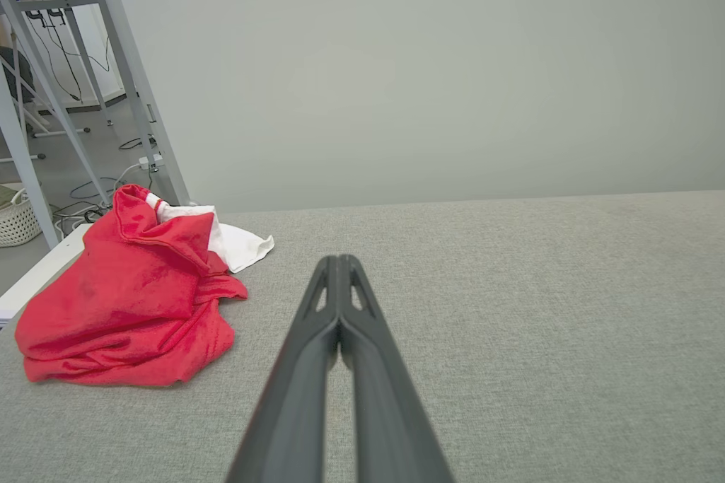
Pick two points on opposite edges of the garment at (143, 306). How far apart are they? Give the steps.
True size ≈ 16.7 cm
Edge pixels: (83, 382), (213, 219)
Apparent size = √((213 - 83)² + (382 - 219)²) = 208 px
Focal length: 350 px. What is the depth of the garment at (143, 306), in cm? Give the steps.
Depth = focal length · true size / apparent size = 350 · 16.7 / 208 = 28.1 cm
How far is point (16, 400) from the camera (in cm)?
26.6
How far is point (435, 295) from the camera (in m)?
0.307
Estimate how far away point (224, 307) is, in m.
0.321
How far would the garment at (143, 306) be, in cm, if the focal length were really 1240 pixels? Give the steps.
Depth = focal length · true size / apparent size = 1240 · 16.7 / 208 = 99.6 cm
